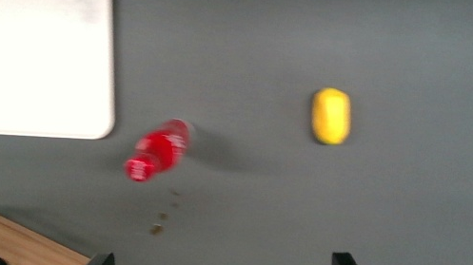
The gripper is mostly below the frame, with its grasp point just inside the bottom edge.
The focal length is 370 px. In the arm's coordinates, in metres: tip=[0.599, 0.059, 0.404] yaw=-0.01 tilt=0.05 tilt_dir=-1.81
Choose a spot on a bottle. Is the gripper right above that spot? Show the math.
Bottle: pixel (160, 150)
Where the gripper would land: (240, 120)
Offset right in the image ~ -0.092 m
Offset up in the image ~ -0.014 m
Image right, in the arm's axes = (cos(yaw), sin(yaw)) = (cos(-0.01), sin(-0.01)) = (1.000, -0.010)
Image up, in the arm's axes = (-sin(yaw), cos(yaw)) = (0.010, 1.000)
Move = offset right * image right + offset up * image up = -0.092 * (1.000, -0.010) + (-0.014) * (0.010, 1.000) = (-0.092, -0.013) m
Goal = tip + move = (0.599, 0.059) + (-0.092, -0.013) = (0.507, 0.046) m
Length of the move = sqrt((-0.092)**2 + (-0.013)**2) = 0.093 m
Lined up (within 0.02 m)? 0.093 >= 0.02, so no
